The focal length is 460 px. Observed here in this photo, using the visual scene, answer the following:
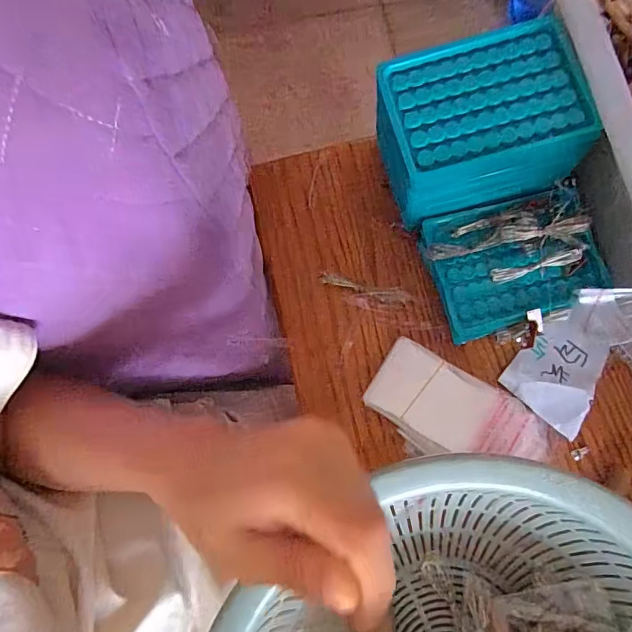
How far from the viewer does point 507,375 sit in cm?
35.1

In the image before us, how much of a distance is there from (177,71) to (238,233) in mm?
104

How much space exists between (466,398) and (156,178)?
25.7 cm

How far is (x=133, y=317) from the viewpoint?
0.979 feet

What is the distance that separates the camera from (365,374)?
0.365 metres

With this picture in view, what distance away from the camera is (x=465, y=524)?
308 millimetres

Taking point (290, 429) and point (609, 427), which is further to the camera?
point (609, 427)

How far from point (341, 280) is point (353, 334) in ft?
0.147

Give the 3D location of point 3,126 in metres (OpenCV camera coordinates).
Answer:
(-0.109, -0.067, 0.180)

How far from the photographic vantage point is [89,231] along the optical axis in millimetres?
218

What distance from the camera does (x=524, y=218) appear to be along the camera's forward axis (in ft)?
1.151

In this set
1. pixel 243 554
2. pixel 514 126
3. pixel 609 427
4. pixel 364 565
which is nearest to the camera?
pixel 364 565

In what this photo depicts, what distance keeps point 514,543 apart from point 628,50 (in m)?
0.347

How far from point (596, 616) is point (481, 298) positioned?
0.222 m

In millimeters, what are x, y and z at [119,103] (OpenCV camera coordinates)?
(-70, -77, 180)

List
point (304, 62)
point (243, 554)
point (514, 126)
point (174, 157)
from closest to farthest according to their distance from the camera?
point (243, 554) < point (174, 157) < point (514, 126) < point (304, 62)

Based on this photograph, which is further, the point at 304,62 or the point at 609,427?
the point at 304,62

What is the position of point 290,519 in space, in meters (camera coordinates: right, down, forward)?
(-0.008, 0.069, 0.155)

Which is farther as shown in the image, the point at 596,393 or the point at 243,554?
the point at 596,393

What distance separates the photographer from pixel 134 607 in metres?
0.294

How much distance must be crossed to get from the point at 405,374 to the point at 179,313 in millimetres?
173

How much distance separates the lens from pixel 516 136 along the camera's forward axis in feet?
0.989

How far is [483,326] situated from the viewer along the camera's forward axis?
1.140 feet
